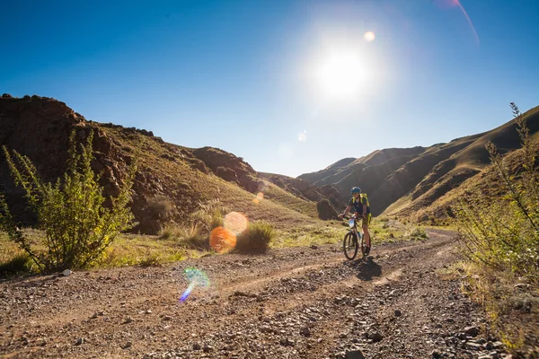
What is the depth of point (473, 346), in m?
2.586
